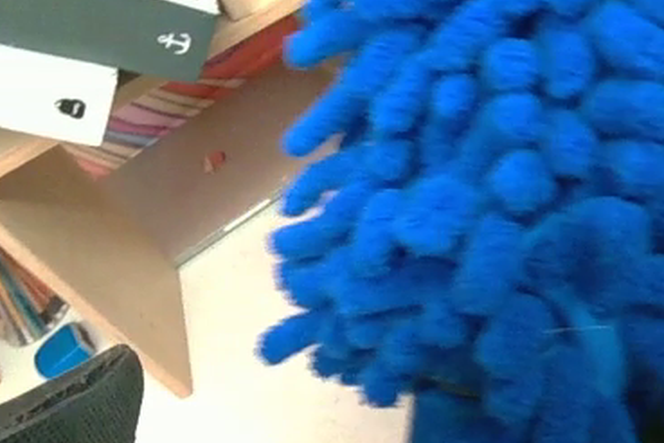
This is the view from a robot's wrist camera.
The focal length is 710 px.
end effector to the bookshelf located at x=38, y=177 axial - 284 mm
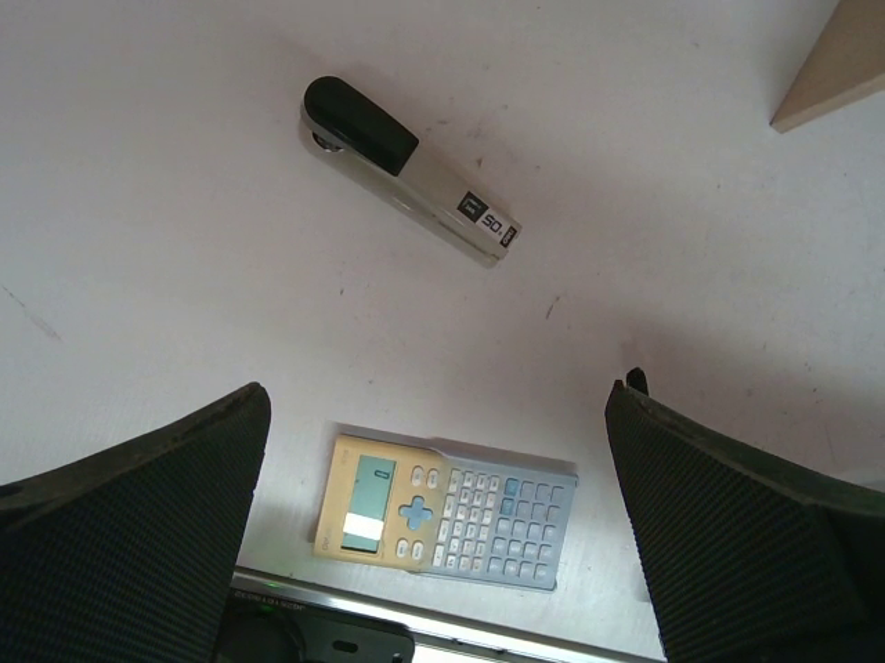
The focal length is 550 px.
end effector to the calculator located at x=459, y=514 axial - 49 mm
